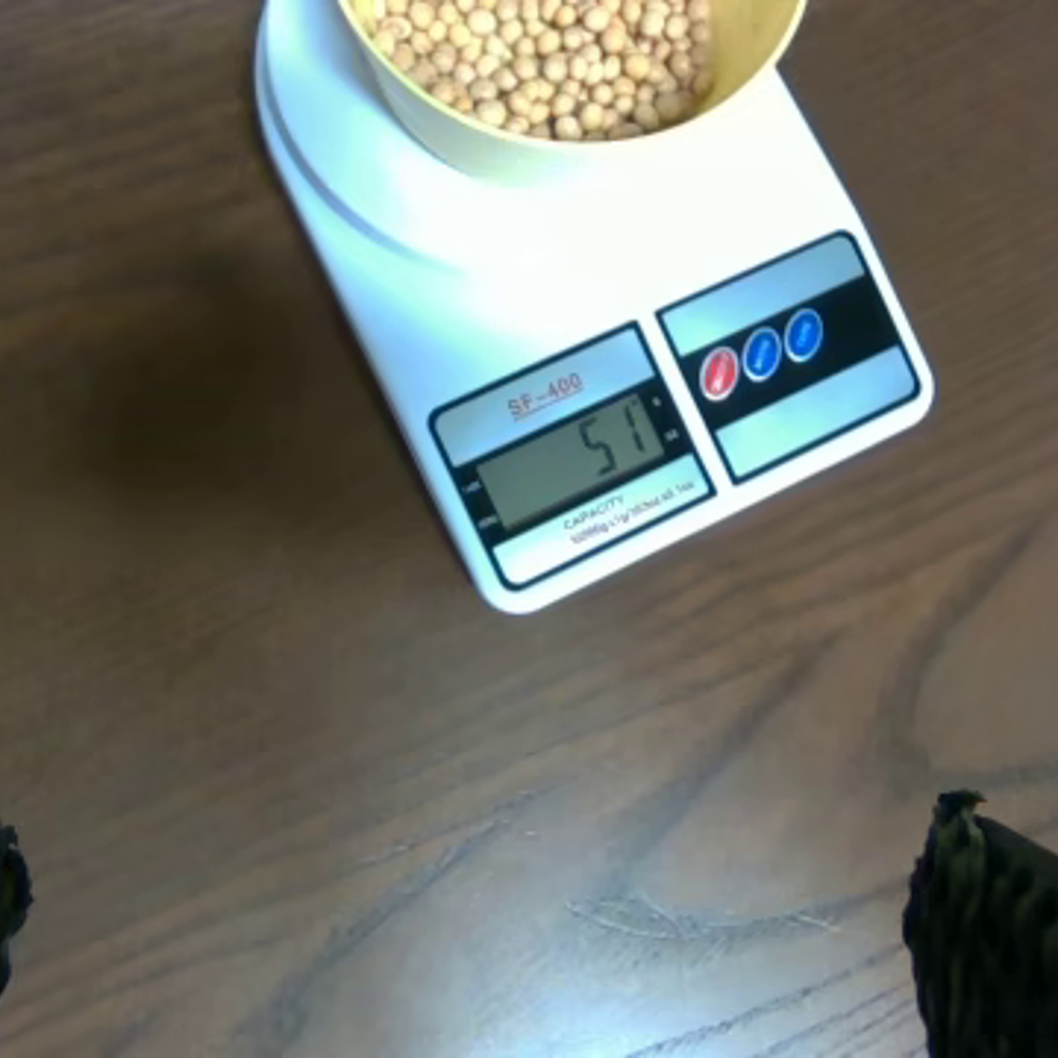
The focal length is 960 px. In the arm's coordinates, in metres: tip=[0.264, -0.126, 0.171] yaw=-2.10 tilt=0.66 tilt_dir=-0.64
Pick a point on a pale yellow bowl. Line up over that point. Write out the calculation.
Pale yellow bowl: pixel (465, 148)
Spot straight below the gripper: (420, 776)
Gap right in the image ≈ 0.006 m
Gap up in the image ≈ 0.152 m
Image right, in the arm's axes = (cos(yaw), sin(yaw)) = (cos(-2.10), sin(-2.10)) = (-0.505, -0.863)
Image up, in the arm's axes = (-sin(yaw), cos(yaw)) = (0.863, -0.505)
Move = gap right × image right + gap up × image up = 0.006 × (-0.505, -0.863) + 0.152 × (0.863, -0.505) = (0.128, -0.082) m
Target = tip + move = (0.264, -0.126) + (0.128, -0.082) = (0.392, -0.208) m
Distance to move = √(0.128² + (-0.082)²) = 0.152 m
Lined up already (within 0.02 m)? 0.152 ≥ 0.02, so no
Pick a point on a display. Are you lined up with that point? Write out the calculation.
Display: pixel (603, 442)
Spot straight below the gripper: (420, 776)
Gap right in the image ≈ 0.050 m
Gap up in the image ≈ 0.093 m
Image right, in the arm's axes = (cos(yaw), sin(yaw)) = (cos(-2.10), sin(-2.10)) = (-0.505, -0.863)
Image up, in the arm's axes = (-sin(yaw), cos(yaw)) = (0.863, -0.505)
Move = gap right × image right + gap up × image up = 0.050 × (-0.505, -0.863) + 0.093 × (0.863, -0.505) = (0.055, -0.090) m
Target = tip + move = (0.264, -0.126) + (0.055, -0.090) = (0.319, -0.216) m
Distance to move = √(0.055² + (-0.090)²) = 0.105 m
Lined up (within 0.02 m)? 0.105 ≥ 0.02, so no
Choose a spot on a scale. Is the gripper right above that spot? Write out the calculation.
Scale: pixel (642, 351)
Spot straight below the gripper: (420, 776)
Gap right in the image ≈ 0.060 m
Gap up in the image ≈ 0.120 m
Image right, in the arm's axes = (cos(yaw), sin(yaw)) = (cos(-2.10), sin(-2.10)) = (-0.505, -0.863)
Image up, in the arm's axes = (-sin(yaw), cos(yaw)) = (0.863, -0.505)
Move = gap right × image right + gap up × image up = 0.060 × (-0.505, -0.863) + 0.120 × (0.863, -0.505) = (0.073, -0.112) m
Target = tip + move = (0.264, -0.126) + (0.073, -0.112) = (0.337, -0.238) m
Distance to move = √(0.073² + (-0.112)²) = 0.134 m
Lined up (within 0.02 m)? 0.134 ≥ 0.02, so no
